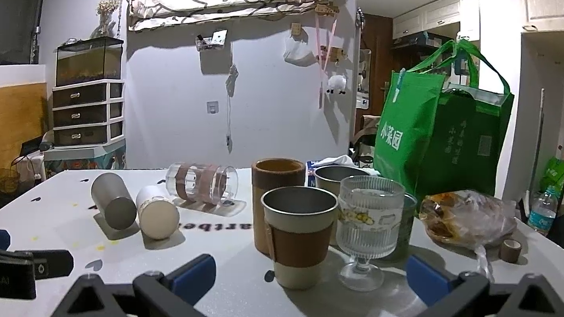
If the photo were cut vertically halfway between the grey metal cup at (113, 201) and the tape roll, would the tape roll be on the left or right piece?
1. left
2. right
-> 2
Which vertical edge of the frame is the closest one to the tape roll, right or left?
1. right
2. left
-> 1
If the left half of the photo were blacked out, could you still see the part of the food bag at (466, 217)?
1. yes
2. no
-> 1
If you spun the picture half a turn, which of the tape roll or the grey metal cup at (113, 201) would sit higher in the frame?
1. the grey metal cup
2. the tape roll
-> 2
